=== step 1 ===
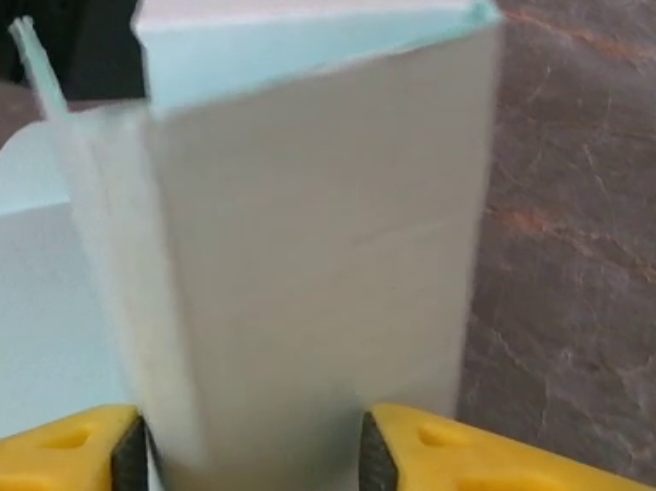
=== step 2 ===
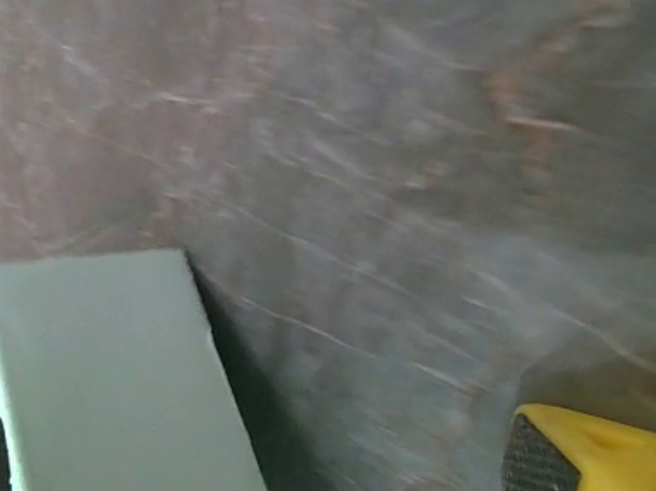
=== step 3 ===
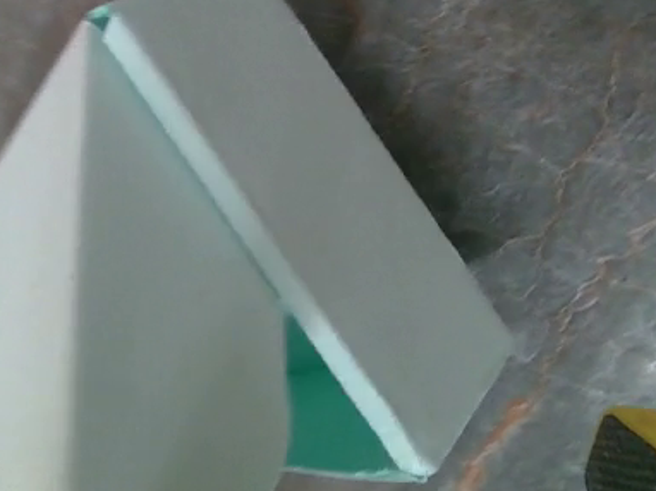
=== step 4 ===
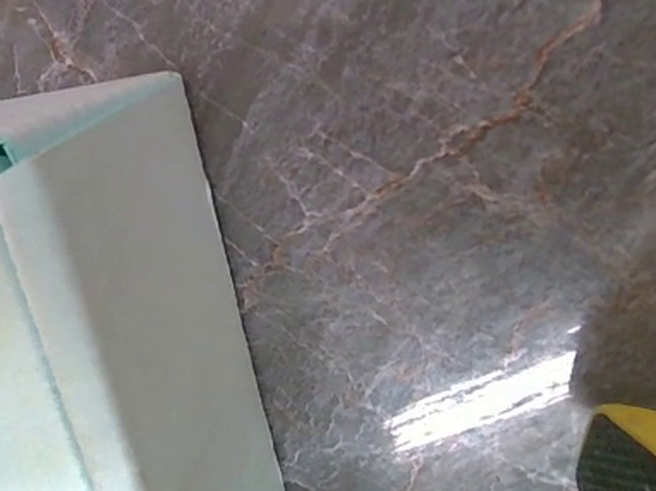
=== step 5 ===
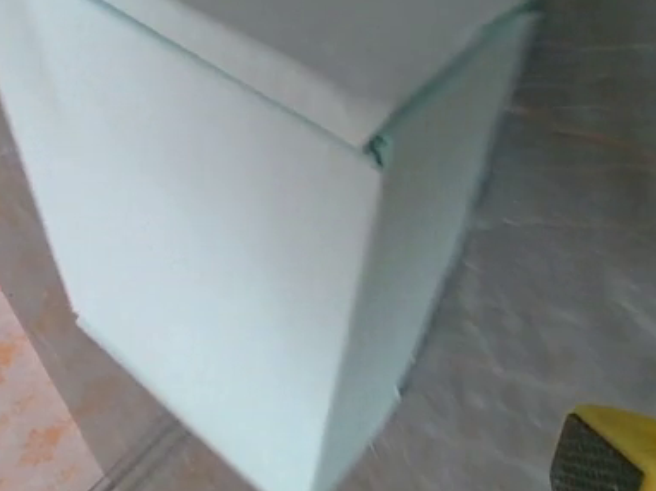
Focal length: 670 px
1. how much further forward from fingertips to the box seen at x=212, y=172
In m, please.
0.033m in the pointing direction.
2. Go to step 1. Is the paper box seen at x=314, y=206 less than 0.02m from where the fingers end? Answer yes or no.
No.
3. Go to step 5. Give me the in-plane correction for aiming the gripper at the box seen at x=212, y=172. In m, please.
About 0.007m left and 0.025m up.
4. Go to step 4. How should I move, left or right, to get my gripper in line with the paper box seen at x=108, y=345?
Left, judging by the image.
